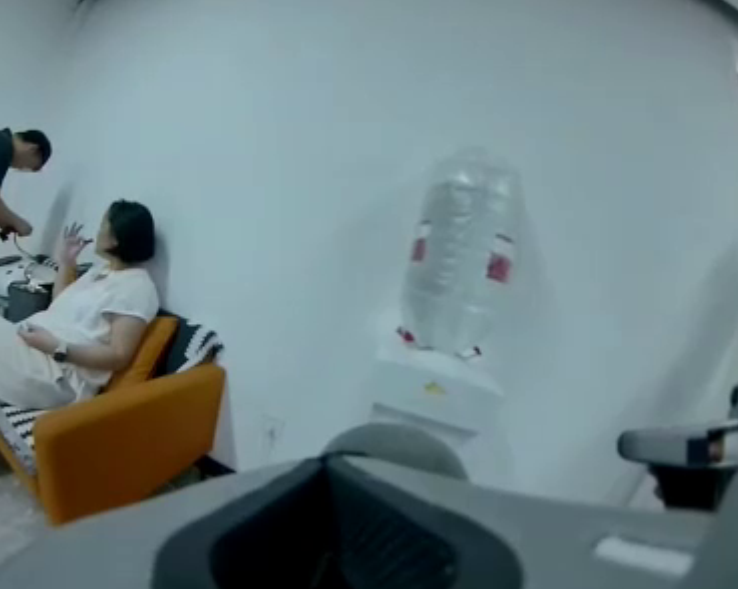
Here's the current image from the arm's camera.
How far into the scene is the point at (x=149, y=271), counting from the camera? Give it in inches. approximately 40.9 inches
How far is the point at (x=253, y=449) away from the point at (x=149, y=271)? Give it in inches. approximately 33.1 inches
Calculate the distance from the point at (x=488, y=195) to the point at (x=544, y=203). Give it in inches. approximately 13.1 inches
